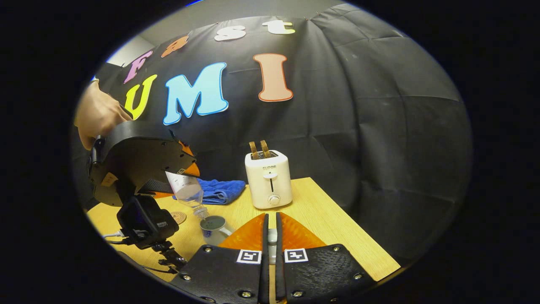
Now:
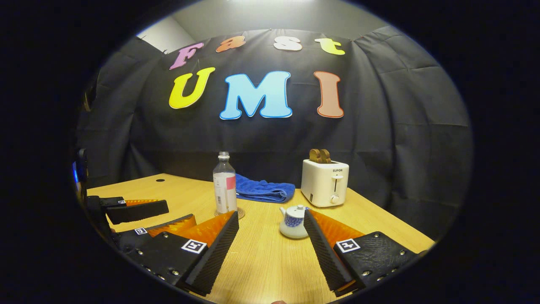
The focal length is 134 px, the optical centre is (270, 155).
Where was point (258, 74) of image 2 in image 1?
[196, 72]
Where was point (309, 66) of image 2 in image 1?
[250, 51]
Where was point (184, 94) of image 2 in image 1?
[133, 107]
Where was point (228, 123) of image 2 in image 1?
[172, 128]
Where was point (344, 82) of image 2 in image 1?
[293, 61]
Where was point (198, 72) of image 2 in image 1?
[143, 82]
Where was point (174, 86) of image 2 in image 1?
[126, 100]
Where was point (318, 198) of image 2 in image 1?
[255, 200]
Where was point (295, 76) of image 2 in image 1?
[232, 64]
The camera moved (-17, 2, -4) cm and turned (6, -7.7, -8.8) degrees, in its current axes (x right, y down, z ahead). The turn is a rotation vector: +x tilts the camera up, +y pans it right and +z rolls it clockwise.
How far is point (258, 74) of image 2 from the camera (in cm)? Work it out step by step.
Match in image 1: (196, 72)
Lens distortion: too large to triangulate
Estimated depth ≈ 59.8 cm
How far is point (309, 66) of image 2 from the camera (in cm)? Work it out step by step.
Match in image 1: (250, 51)
Lens distortion: too large to triangulate
Estimated depth ≈ 58.5 cm
